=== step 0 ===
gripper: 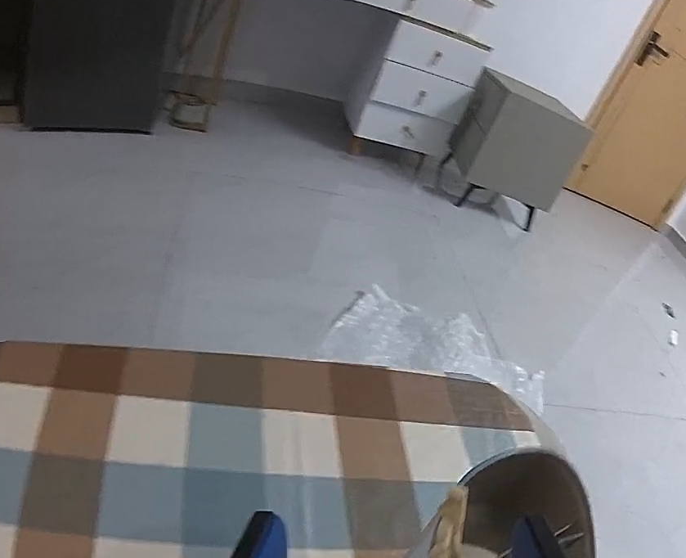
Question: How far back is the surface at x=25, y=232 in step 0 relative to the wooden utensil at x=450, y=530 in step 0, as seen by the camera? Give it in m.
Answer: 0.87 m

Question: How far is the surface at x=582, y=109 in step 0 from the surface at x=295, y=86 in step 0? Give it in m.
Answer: 1.36 m

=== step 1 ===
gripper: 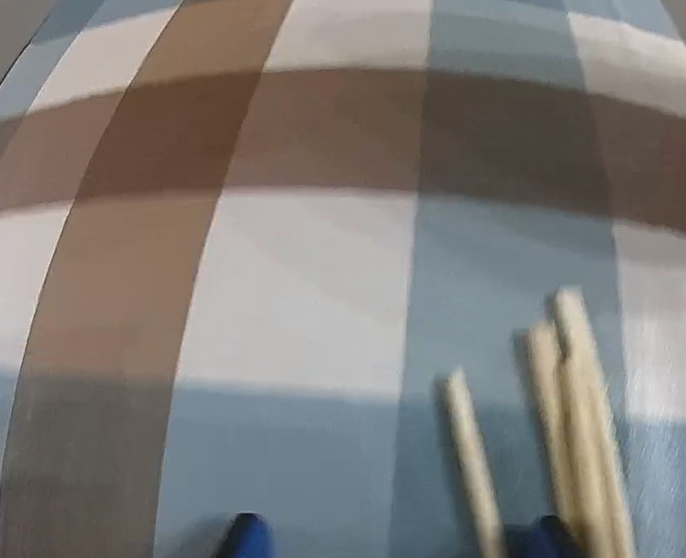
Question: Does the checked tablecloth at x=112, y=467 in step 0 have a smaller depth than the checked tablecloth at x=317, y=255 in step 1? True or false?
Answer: false

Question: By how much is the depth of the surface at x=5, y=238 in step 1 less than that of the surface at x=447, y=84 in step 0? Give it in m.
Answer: 1.50 m

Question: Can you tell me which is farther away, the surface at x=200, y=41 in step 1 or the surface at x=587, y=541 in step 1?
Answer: the surface at x=200, y=41 in step 1

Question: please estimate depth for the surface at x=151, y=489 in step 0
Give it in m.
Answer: 0.33 m

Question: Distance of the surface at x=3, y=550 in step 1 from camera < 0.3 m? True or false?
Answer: true

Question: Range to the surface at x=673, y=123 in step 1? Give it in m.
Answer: 0.17 m

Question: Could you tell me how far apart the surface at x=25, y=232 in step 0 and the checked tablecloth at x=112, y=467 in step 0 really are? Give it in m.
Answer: 0.97 m

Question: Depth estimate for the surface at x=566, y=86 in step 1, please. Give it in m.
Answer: 0.18 m

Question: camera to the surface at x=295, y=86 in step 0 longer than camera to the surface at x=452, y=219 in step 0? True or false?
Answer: true

